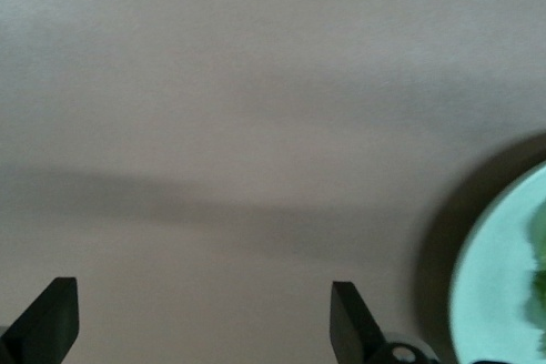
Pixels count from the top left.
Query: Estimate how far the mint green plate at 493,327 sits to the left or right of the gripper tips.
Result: right: 0.174 m
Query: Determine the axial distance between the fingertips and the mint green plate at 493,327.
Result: approx. 0.099 m
